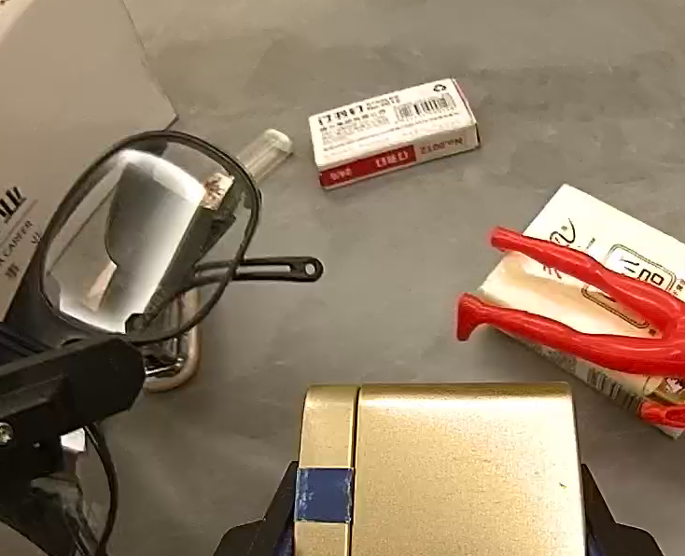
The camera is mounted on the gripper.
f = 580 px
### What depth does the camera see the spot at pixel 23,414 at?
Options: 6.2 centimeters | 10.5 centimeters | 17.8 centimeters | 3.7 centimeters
10.5 centimeters

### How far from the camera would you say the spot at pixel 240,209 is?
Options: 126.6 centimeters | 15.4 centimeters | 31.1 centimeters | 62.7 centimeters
15.4 centimeters

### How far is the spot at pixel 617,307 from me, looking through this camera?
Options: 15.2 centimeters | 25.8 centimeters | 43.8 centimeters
15.2 centimeters

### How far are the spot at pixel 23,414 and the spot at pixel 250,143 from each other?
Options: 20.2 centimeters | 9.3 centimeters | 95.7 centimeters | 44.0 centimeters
20.2 centimeters

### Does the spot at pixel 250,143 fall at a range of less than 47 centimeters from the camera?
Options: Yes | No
Yes

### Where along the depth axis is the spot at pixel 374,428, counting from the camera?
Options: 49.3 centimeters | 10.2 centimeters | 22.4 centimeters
10.2 centimeters

